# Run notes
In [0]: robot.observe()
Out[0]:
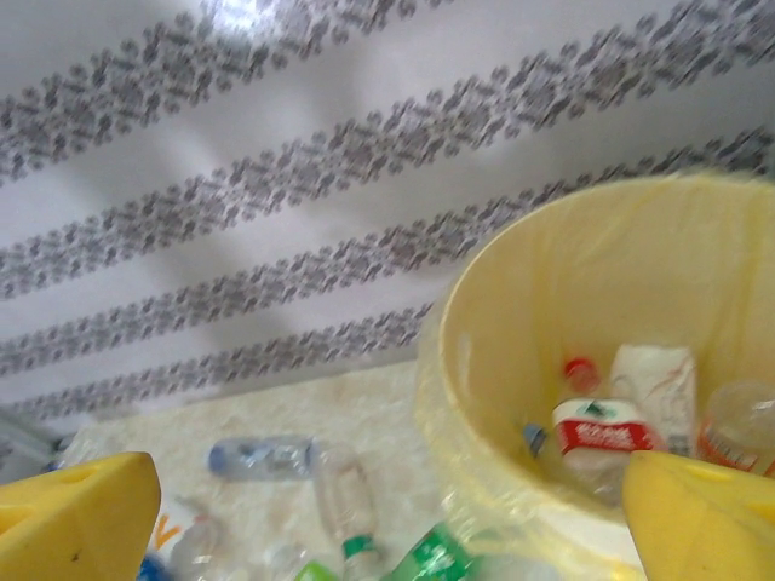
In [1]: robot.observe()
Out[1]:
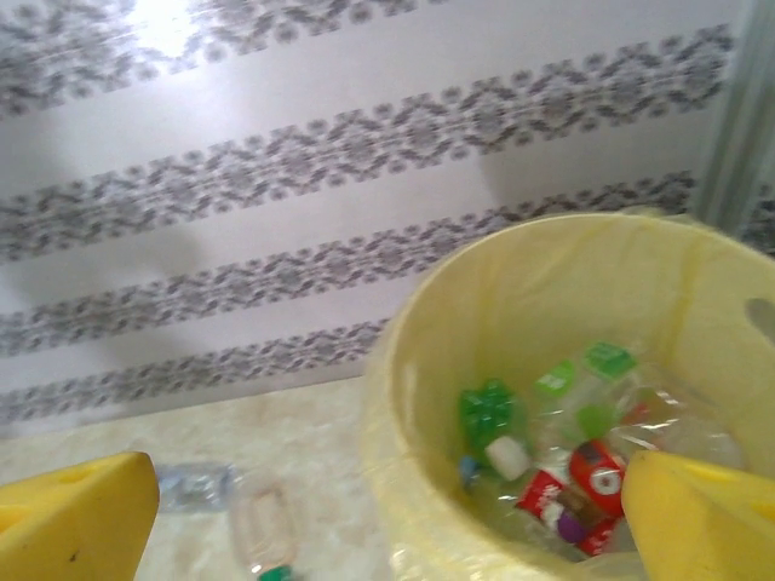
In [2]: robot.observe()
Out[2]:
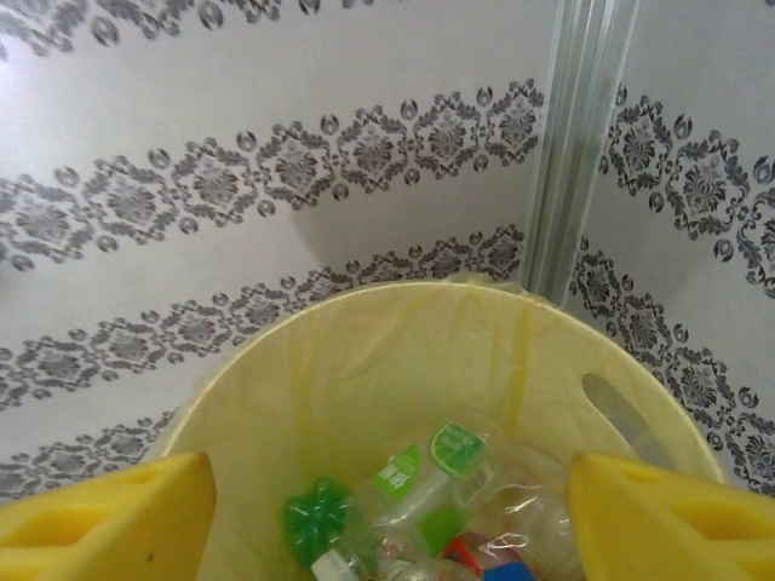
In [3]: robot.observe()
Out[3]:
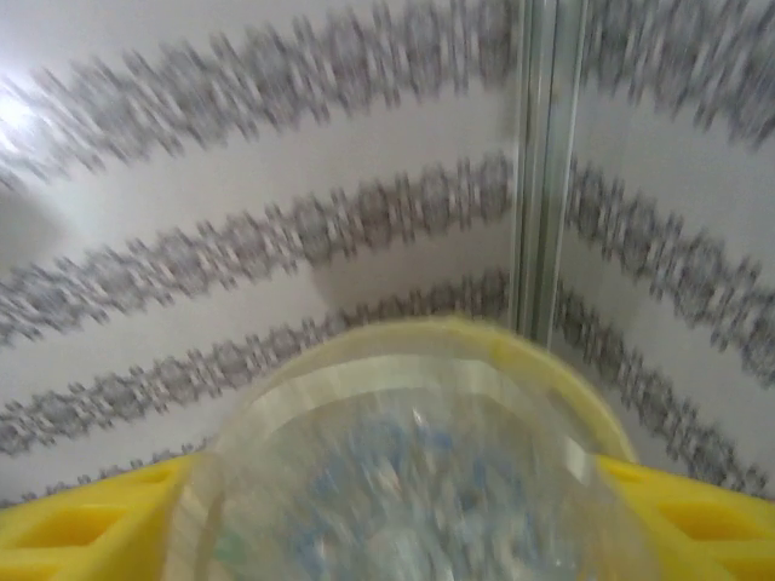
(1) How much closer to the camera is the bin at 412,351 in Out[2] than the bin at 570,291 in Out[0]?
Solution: 9.1 centimetres
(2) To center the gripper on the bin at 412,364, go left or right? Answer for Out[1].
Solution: Right
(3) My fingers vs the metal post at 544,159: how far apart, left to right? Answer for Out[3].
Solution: Right 14.4 centimetres
